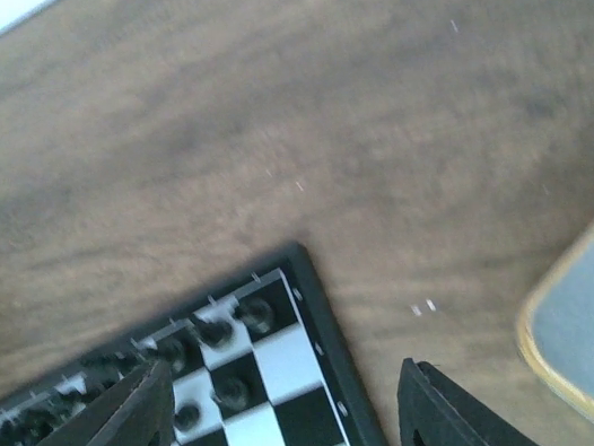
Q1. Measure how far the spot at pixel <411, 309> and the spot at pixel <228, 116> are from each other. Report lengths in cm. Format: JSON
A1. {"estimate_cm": 18.7}

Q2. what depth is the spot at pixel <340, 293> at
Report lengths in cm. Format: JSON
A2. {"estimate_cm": 25.4}

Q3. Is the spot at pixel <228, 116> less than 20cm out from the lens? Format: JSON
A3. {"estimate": false}

